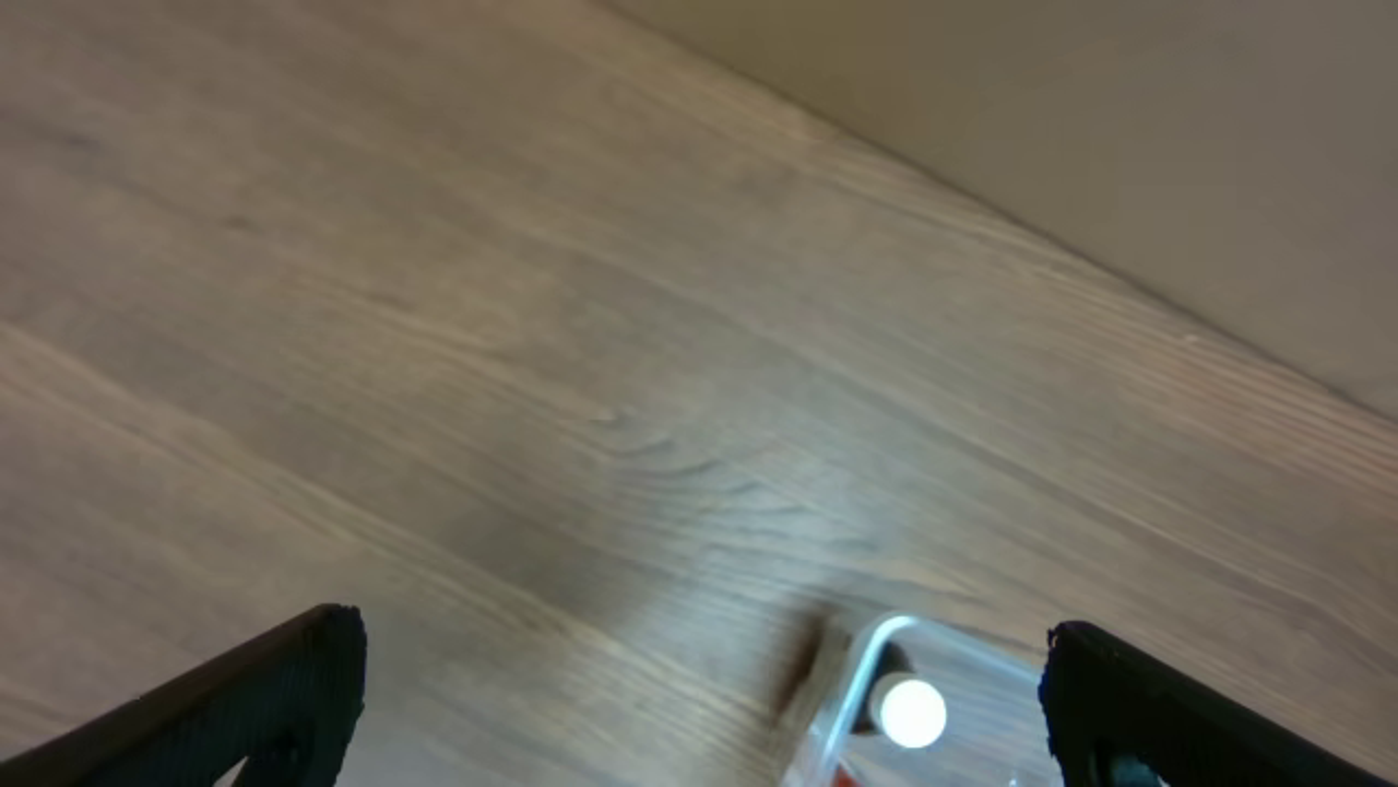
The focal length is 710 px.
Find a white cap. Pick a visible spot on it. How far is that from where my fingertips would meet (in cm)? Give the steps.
Where the fingertips would meet: at (696, 648), depth ≈ 9.5 cm
White cap: at (905, 698), depth ≈ 32.7 cm
Ahead = object depth - fingertip depth = 32.7 - 9.5 = 23.2 cm
Right of the fingertips ≈ 9.5 cm
Down from the fingertips ≈ 10.6 cm
Distance = √(ahead² + right² + down²) = √(23.2² + 9.5² + 10.6²) = 27.2 cm
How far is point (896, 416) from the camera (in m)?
0.47
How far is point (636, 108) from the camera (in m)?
0.49
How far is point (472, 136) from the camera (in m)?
0.47
